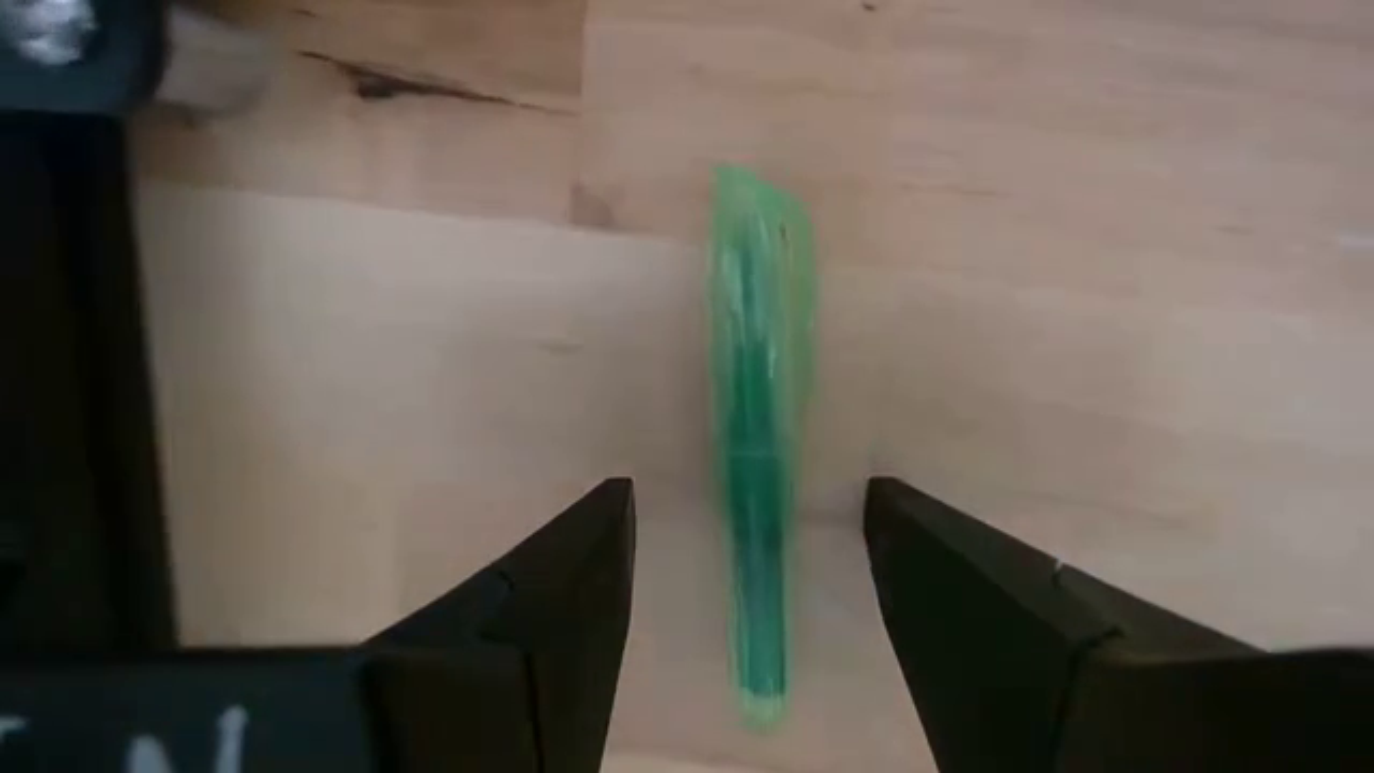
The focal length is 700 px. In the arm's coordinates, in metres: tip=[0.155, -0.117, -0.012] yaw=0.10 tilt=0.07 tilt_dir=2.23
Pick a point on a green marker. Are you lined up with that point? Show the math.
Green marker: at (750, 430)
Going straight down, the gripper lands at: (755, 502)
Offset right in the picture ≈ -0.001 m
Offset up in the picture ≈ 0.012 m
Picture right, in the arm's axes = (cos(yaw), sin(yaw)) = (cos(0.10), sin(0.10)) = (0.995, 0.100)
Picture up, in the arm's axes = (-sin(yaw), cos(yaw)) = (-0.100, 0.995)
Move = offset right × picture right + offset up × picture up = -0.001 × (0.995, 0.100) + 0.012 × (-0.100, 0.995) = (-0.002, 0.012) m
New position = tip + move = (0.155, -0.117) + (-0.002, 0.012) = (0.153, -0.105) m
Distance to move = √((-0.002)² + 0.012²) = 0.012 m
Lined up (within 0.02 m)? 0.012 < 0.02, so yes
